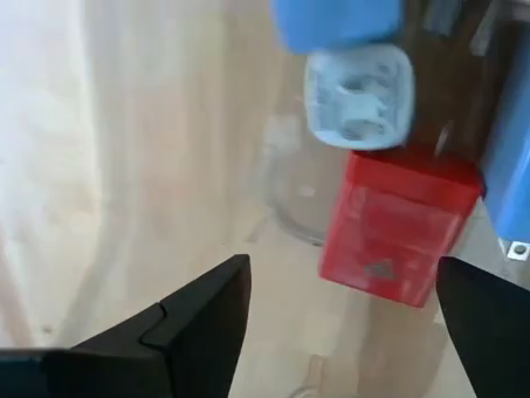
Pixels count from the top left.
Is the red block @ (394, 228) too wide for a parallel gripper with a 100 mm stroke? Reply YES or NO.

NO.

Please say which way the red block @ (394, 228) must be moved horizontally for it to be centred in this photo.

Left.

